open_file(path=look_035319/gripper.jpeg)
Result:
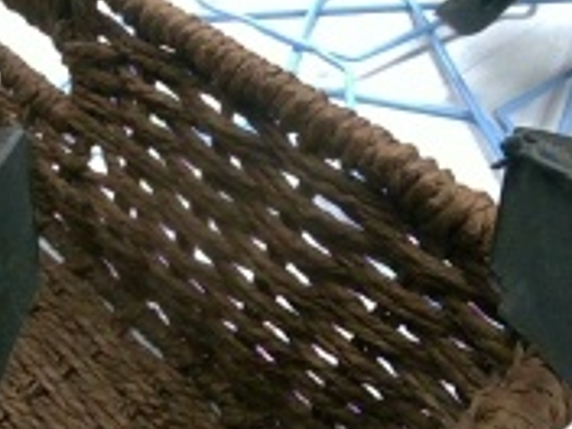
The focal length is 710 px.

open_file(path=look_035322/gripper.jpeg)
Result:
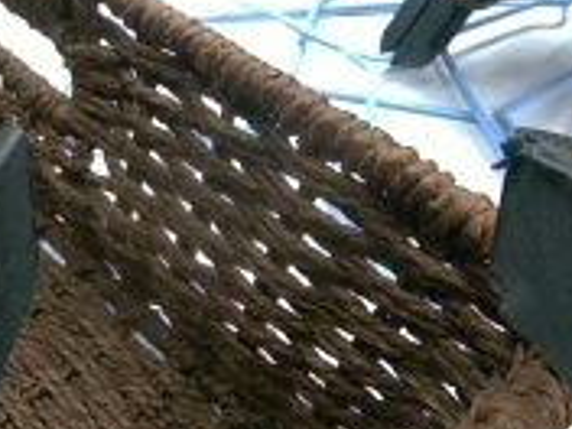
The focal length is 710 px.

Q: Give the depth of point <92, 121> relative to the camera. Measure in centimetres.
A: 20.2
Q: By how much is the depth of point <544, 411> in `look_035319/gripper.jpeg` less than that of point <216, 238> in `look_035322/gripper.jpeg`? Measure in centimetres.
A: 8.5
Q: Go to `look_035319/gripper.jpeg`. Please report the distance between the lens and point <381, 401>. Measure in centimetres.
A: 16.5
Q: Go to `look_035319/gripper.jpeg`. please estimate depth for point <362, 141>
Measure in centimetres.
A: 14.0
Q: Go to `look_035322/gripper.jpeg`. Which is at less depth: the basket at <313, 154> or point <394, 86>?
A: basket at <313, 154>
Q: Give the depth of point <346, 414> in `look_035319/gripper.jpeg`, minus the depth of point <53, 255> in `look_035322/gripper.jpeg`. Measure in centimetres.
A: -7.1
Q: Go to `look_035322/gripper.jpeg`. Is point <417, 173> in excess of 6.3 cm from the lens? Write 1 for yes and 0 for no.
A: 1
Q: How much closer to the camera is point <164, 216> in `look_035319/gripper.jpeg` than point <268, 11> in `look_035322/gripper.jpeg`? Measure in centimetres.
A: 19.7
